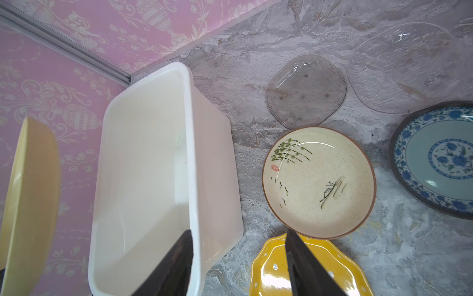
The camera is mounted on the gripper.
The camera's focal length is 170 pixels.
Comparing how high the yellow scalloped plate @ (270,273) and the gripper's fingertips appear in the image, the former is lower.
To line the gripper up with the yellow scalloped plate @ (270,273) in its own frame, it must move 25.4 centimetres down.
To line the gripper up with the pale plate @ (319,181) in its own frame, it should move 15.2 centimetres to the right and 10.7 centimetres down.
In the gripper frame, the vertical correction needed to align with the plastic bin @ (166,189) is 19.9 centimetres down.
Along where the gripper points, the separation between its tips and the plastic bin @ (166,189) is 26.9 centimetres.
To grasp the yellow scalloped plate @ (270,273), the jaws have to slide right.
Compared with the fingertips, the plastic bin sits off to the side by 17.8 centimetres to the left.
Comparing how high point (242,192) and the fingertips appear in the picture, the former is higher.
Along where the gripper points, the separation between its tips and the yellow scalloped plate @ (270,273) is 11.3 centimetres.
